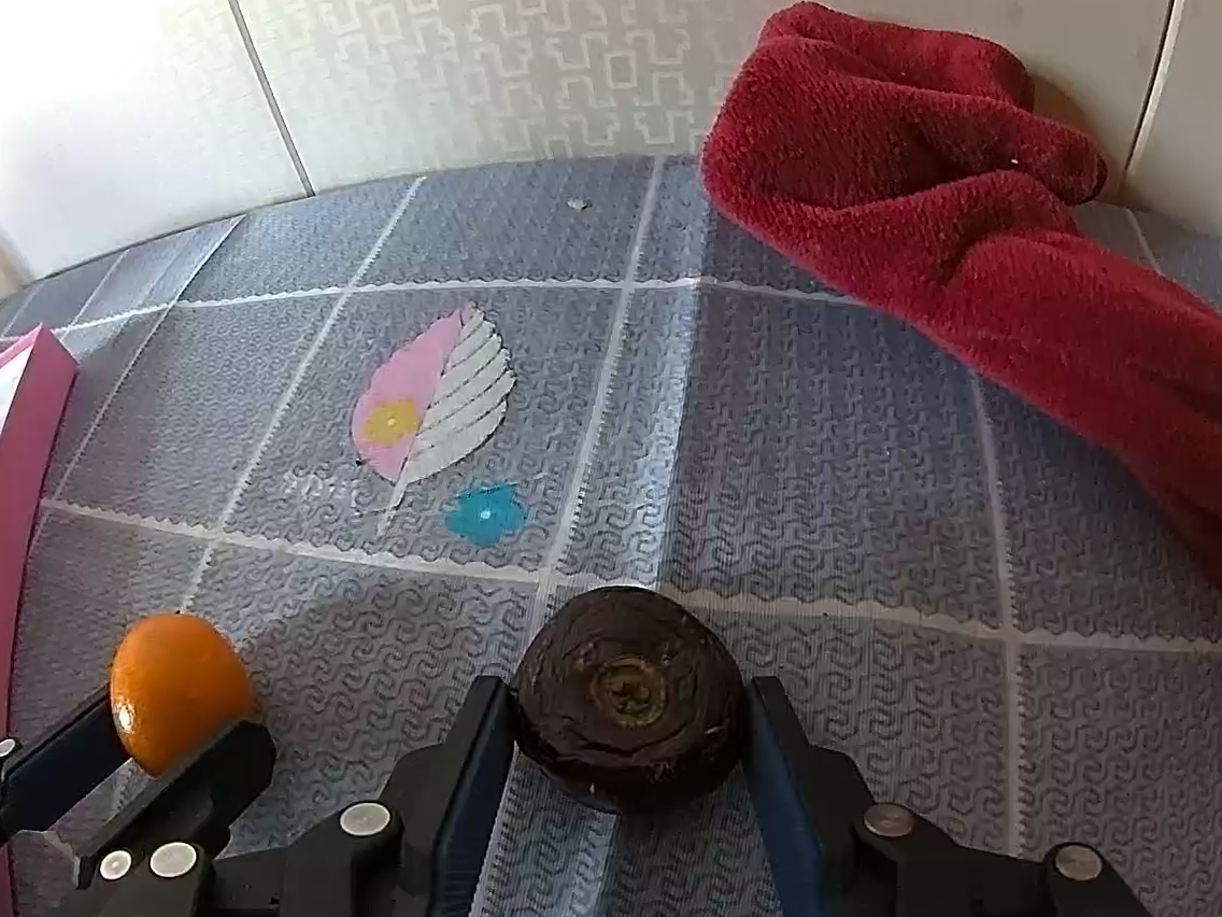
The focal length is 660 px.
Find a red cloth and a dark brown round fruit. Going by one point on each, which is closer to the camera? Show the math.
Red cloth: at (893, 156), depth ~ 13.8 cm
Dark brown round fruit: at (624, 690), depth ~ 11.0 cm
Comparison: 11.0 < 13.8
Closer: dark brown round fruit
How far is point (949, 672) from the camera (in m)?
0.125
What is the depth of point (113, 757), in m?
0.114
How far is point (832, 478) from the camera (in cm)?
15.3
